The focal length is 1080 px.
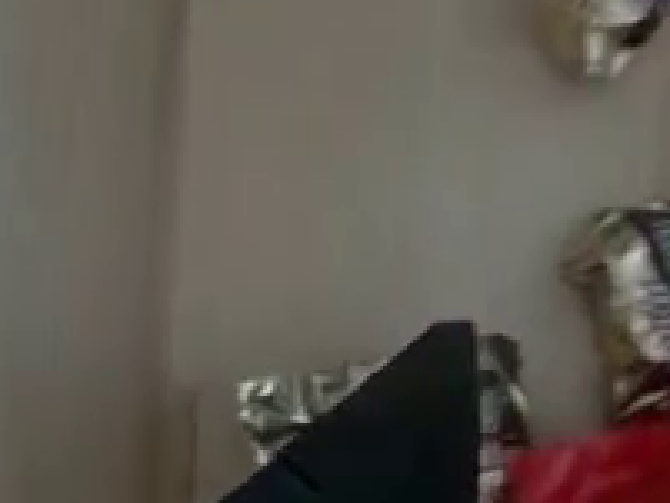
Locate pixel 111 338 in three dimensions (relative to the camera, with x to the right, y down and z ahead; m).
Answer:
(-0.034, 0.013, 0.178)

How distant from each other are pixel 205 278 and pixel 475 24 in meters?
0.069

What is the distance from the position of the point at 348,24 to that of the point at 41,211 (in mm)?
61

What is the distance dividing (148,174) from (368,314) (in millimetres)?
43

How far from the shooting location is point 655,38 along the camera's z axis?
0.211 m

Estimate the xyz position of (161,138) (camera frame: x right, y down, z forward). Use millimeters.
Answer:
(-28, -19, 184)

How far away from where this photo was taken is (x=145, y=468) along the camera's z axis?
0.577 ft

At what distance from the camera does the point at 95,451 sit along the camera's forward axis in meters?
0.175

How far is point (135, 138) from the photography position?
0.600 feet

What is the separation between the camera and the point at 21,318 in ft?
0.574

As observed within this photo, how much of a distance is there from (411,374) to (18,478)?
99mm

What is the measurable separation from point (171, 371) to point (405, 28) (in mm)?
73

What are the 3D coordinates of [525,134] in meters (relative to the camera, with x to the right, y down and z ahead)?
(0.036, -0.022, 0.200)

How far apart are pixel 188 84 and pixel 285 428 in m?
0.059

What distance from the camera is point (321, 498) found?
7.1cm

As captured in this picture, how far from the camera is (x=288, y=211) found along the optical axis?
0.614 feet

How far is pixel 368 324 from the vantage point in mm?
188

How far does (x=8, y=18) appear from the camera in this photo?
18.1 cm
